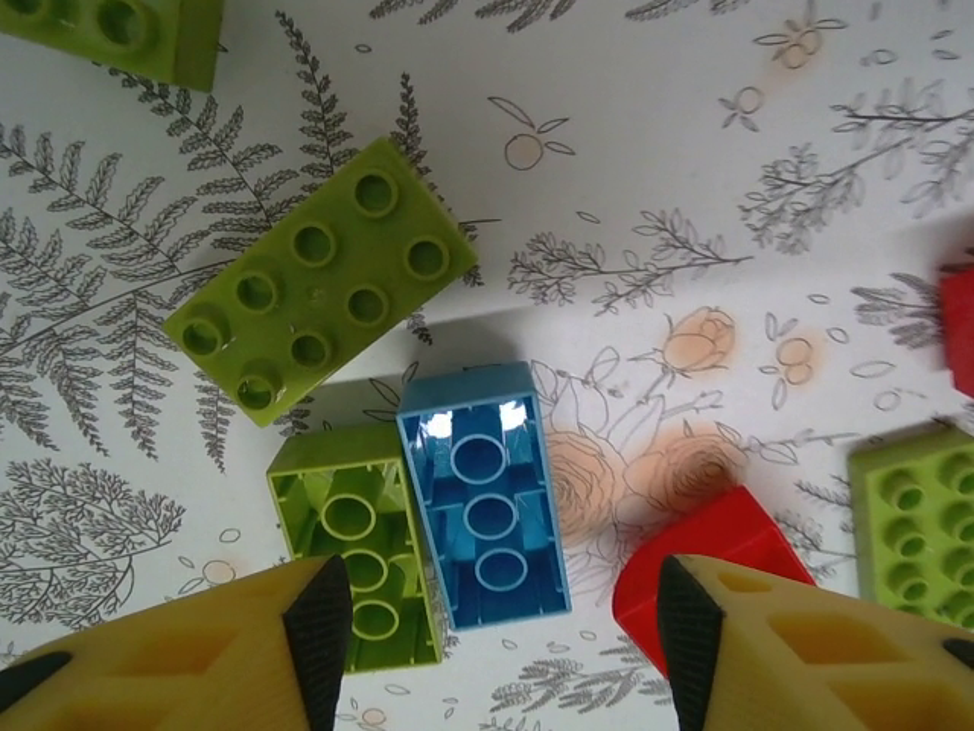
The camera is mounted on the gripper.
After rotating the image a quarter turn to the right, would the lime green studded plastic brick at pixel (x=370, y=247) sit below or above the lime green lego at pixel (x=157, y=38)? Answer in JSON.
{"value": "below"}
Would shifting the gripper to the right, as the camera sees it, shrink its sideways misalignment with the lime green lego at pixel (x=157, y=38)? Answer in JSON.
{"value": "no"}
